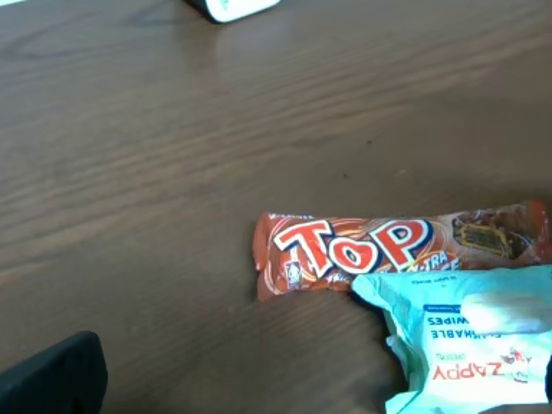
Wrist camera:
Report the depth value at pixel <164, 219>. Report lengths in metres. About 0.295 m.
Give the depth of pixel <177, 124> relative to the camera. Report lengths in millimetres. Its depth is about 354 mm.
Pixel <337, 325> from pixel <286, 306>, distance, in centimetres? Looks like 2.9 cm.
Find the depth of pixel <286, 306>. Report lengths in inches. 9.9 in from the camera.
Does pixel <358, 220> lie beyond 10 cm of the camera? Yep.
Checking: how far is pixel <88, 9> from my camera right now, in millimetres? Somewhere near 475 mm.
